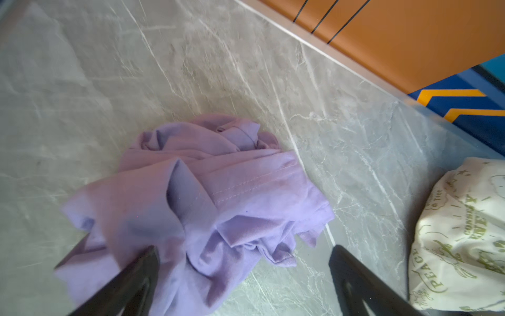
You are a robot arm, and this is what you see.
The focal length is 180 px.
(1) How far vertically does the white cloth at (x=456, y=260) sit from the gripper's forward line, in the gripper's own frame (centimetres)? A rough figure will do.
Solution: down 14
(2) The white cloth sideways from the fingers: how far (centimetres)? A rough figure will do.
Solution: right 29
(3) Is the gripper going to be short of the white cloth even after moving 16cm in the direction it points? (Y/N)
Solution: N
